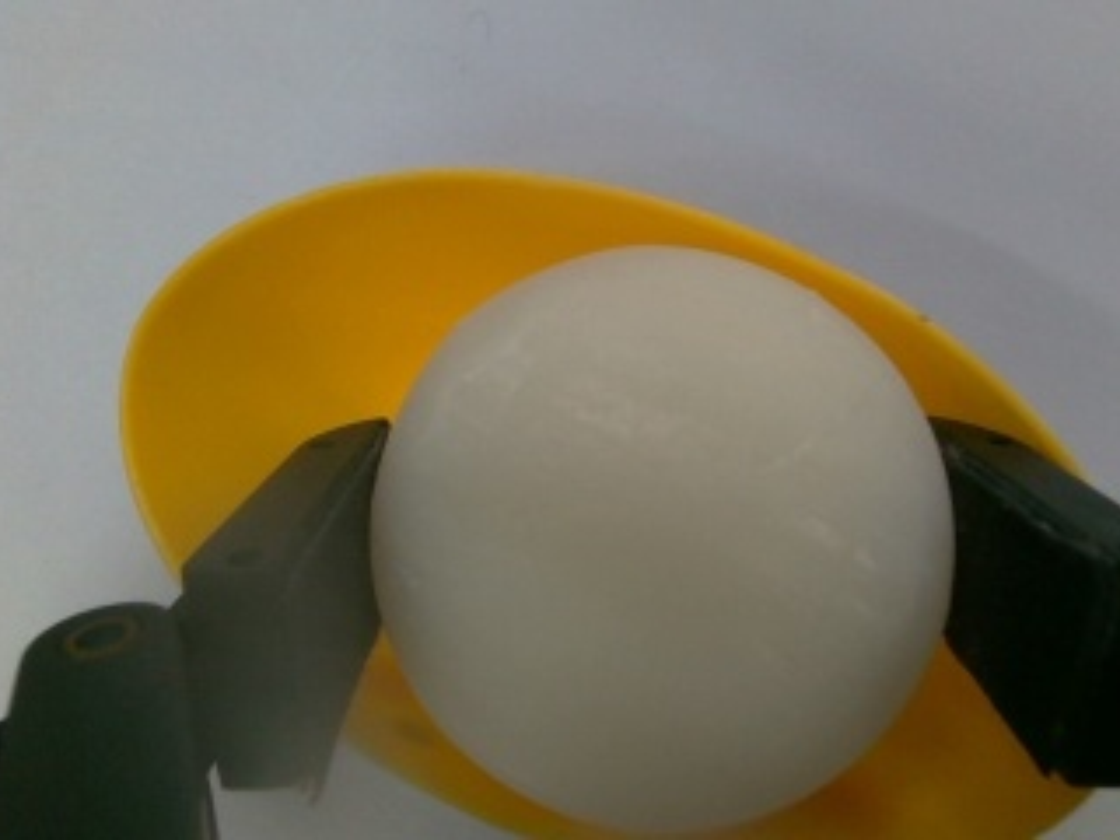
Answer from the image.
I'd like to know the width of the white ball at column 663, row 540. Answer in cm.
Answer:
6.0 cm
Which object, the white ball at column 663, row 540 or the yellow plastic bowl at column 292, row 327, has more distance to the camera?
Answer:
The yellow plastic bowl
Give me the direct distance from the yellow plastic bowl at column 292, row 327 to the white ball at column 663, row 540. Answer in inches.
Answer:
2.7 in
